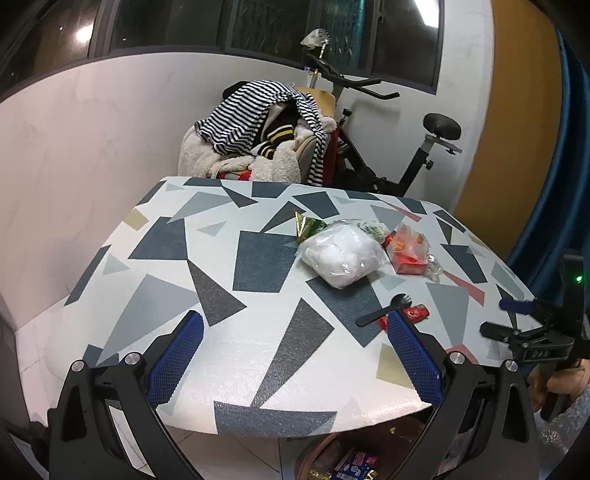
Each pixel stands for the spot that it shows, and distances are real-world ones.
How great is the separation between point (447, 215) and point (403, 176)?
0.47 m

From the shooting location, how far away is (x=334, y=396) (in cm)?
19.2

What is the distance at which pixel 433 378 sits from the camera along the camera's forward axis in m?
0.06

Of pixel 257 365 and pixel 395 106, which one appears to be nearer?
pixel 257 365

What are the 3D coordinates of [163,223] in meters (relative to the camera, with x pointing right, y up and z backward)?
(-0.257, 0.043, -0.397)

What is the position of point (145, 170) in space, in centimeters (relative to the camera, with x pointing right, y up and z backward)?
(-69.2, 35.2, -85.3)

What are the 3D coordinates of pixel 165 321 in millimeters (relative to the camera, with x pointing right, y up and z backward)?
(-156, -93, -236)

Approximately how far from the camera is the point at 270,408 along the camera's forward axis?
17.7cm

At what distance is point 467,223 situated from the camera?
65.8cm

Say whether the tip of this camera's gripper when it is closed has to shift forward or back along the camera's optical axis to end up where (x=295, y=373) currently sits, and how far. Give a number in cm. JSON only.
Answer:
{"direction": "forward", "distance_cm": 8.1}

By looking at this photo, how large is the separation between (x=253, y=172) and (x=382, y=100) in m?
1.02

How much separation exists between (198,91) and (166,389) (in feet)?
3.94

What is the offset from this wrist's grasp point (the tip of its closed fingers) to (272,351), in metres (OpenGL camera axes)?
(-0.023, -0.082, -0.100)

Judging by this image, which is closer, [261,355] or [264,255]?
[261,355]

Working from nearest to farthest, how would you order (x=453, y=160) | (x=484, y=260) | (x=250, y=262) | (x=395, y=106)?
1. (x=250, y=262)
2. (x=484, y=260)
3. (x=453, y=160)
4. (x=395, y=106)

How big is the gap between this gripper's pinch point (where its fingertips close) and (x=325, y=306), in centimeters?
17.3

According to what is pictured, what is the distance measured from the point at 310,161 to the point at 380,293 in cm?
59.8

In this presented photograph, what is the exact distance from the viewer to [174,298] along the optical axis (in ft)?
0.87

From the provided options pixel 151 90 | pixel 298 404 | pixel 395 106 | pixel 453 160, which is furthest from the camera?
pixel 395 106

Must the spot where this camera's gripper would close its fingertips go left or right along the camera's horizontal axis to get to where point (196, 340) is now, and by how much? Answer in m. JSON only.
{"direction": "left", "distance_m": 0.049}

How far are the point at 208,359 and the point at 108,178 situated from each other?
3.184 feet

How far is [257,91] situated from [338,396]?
39.51 inches

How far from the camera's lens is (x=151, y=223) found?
0.39 m

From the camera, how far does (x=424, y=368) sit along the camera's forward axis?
0.227 feet

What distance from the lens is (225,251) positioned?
0.36 metres

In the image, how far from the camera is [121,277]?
272 mm

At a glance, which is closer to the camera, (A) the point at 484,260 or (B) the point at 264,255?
(B) the point at 264,255
